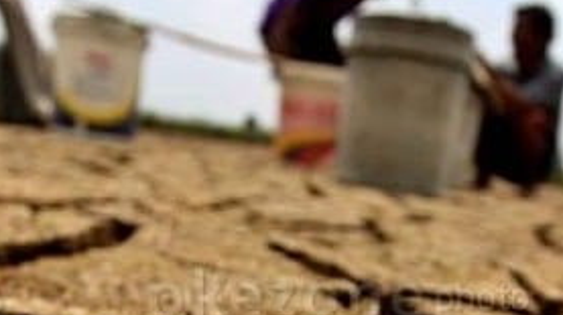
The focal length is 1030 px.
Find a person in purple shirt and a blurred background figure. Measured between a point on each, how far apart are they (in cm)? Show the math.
Person in purple shirt: at (322, 9), depth: about 497.6 cm
Blurred background figure: at (521, 106), depth: about 403.8 cm
Offset in the image plane: about 101.7 cm
Depth offset = 497.6 - 403.8 = 93.8 cm
Straight-line distance = sqrt(offset in the image plane^2 + depth offset^2) = sqrt(101.7^2 + 93.8^2) = 138.4 cm
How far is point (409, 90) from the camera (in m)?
3.222
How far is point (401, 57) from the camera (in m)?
3.170
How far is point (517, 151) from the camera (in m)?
4.213
